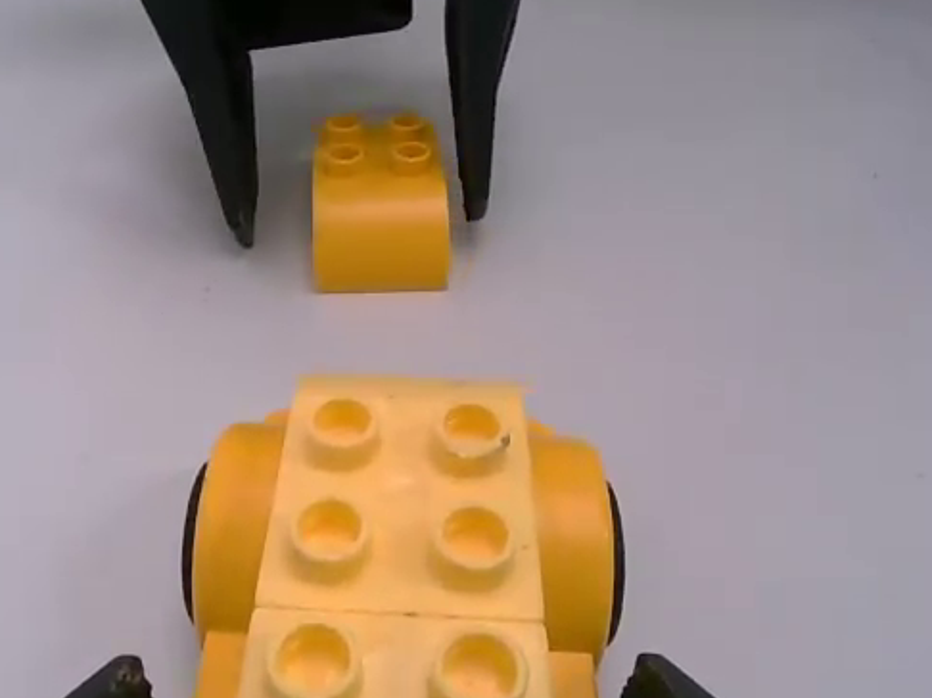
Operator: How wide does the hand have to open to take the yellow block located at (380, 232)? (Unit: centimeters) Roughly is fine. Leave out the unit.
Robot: 3
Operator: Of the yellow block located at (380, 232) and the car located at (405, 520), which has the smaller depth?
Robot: car
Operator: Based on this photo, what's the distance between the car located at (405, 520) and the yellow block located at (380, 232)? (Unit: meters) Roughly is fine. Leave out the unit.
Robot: 0.10
